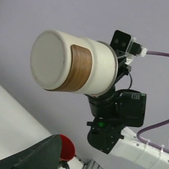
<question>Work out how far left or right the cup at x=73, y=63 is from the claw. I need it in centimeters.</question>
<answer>4.3 left</answer>
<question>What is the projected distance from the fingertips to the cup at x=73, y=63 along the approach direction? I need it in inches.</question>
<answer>3.4</answer>
